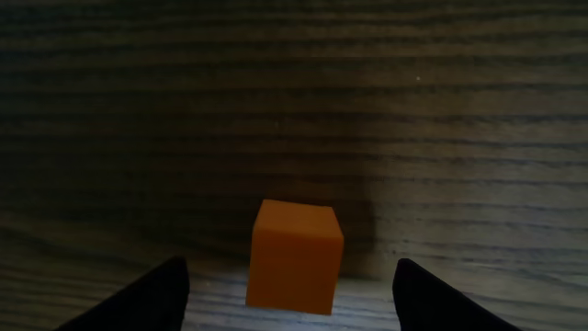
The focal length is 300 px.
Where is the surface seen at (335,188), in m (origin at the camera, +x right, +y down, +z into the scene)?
(0.018, 0.009, 0.112)

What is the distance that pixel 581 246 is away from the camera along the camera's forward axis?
11.6cm

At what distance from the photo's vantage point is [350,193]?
113 mm

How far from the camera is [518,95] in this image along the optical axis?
10.7cm

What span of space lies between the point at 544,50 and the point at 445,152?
0.158 feet

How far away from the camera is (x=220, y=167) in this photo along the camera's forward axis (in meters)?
0.11

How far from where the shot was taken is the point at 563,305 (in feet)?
0.39

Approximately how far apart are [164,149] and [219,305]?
0.07m

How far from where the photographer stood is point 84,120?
0.360 ft

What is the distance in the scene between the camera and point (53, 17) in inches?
4.08

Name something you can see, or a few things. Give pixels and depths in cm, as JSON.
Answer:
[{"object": "orange cube", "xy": [294, 257], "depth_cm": 8.6}]

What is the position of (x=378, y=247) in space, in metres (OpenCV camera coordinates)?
(0.035, 0.032, 0.117)

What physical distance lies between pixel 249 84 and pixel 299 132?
0.03 meters

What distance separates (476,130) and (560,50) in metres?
0.04

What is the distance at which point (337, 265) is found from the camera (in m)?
0.09
